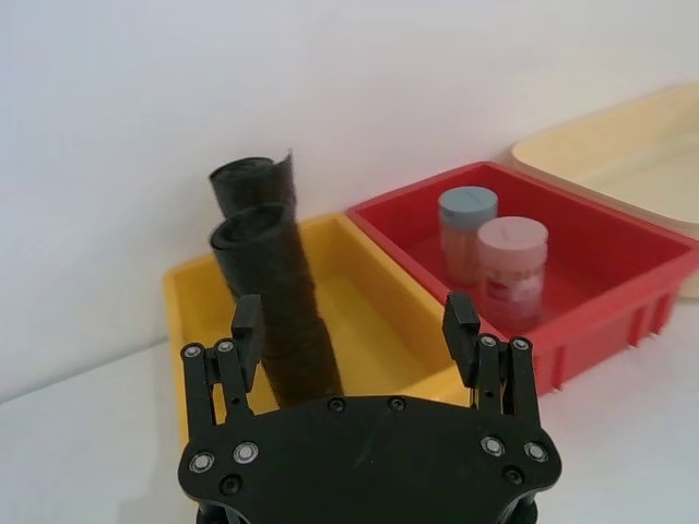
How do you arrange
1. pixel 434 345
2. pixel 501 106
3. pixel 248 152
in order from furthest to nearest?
pixel 501 106, pixel 248 152, pixel 434 345

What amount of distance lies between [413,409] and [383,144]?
0.382m

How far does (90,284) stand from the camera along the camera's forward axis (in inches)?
15.07

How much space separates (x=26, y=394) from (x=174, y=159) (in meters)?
0.255

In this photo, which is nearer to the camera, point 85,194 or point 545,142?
point 85,194

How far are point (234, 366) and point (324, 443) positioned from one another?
0.168 feet

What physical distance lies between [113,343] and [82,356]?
0.028 meters

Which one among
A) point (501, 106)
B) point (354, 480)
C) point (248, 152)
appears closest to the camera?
point (354, 480)

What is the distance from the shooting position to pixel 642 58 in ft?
1.901

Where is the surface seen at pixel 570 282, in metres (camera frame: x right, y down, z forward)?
(0.198, 0.024, 0.387)

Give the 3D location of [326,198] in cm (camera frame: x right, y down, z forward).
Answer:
(-2.7, -6.1, 45.6)

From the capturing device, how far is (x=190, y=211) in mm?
400

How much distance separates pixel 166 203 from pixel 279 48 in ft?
0.563

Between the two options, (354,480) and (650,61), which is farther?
(650,61)

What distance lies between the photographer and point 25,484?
30.7 centimetres

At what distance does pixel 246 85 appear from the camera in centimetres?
38.2

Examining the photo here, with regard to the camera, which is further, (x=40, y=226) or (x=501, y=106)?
(x=501, y=106)

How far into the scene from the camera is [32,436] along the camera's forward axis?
345 mm

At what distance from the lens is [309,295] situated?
10.25 inches

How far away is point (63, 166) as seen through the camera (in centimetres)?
33.7

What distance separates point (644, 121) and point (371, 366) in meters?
0.557

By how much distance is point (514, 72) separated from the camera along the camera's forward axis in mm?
501

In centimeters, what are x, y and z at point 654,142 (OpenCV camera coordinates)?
(43.6, -16.3, 61.3)
